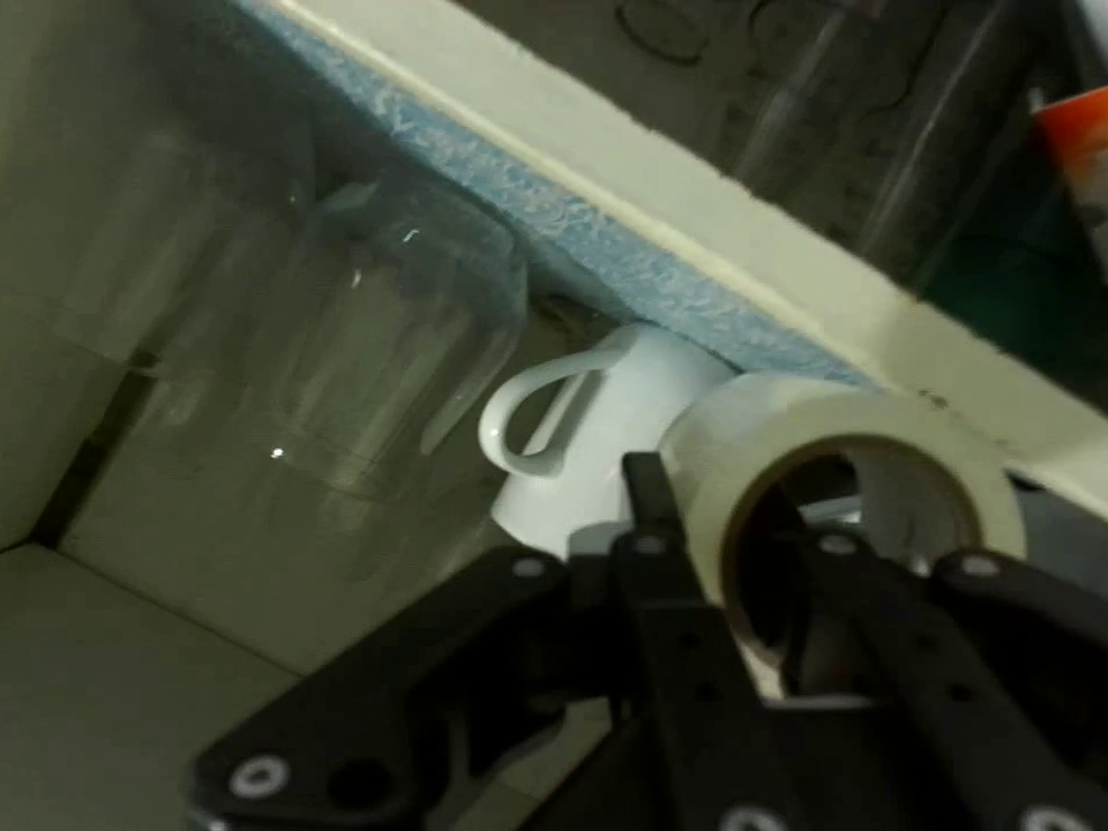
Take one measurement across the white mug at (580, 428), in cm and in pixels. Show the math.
Actual size ≈ 9.7 cm
Opposite edges: (507, 531), (654, 327)
Size in the image = √((654 − 507)² + (531 − 327)²) = 251 px
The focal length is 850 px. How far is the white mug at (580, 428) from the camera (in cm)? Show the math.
Depth = focal length × actual size ÷ size in the image = 850 × 9.7 ÷ 251 = 32.8 cm
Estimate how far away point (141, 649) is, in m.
0.451
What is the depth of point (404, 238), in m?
0.290
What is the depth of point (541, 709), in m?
0.123
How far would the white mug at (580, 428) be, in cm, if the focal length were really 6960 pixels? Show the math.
Depth = focal length × actual size ÷ size in the image = 6960 × 9.7 ÷ 251 = 269.0 cm
